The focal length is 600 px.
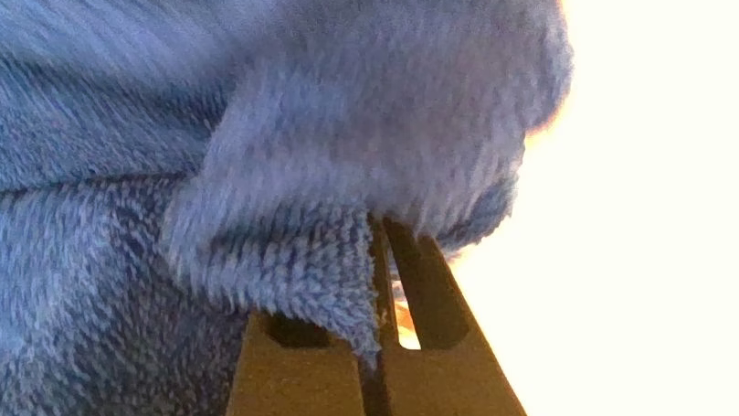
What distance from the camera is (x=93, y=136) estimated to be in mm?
135

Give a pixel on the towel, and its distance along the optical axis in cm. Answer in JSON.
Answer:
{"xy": [66, 131], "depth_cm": 13.4}

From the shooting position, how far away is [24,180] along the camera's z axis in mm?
136

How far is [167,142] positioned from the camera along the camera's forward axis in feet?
0.444

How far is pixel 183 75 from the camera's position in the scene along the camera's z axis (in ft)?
0.435

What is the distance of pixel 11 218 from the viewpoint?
0.133 meters
